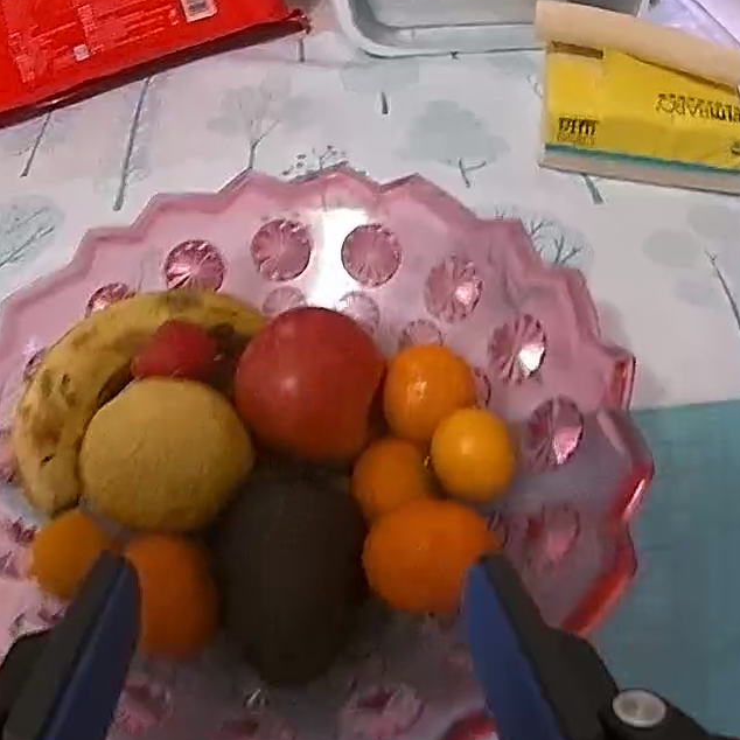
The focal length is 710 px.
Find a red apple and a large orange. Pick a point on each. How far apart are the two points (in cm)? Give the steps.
Red apple: pixel (307, 382), depth ≈ 26.6 cm
Large orange: pixel (417, 556), depth ≈ 22.3 cm
Gap across the image ≈ 6.6 cm
Depth gap = 26.6 - 22.3 = 4.3 cm
Total distance = sqrt(gap across the image^2 + depth gap^2) = sqrt(6.6^2 + 4.3^2) = 7.9 cm
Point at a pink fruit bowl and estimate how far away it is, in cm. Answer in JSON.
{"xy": [398, 256], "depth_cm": 32.3}
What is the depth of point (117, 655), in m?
0.104
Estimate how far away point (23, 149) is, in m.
0.516
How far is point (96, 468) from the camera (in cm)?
25.6
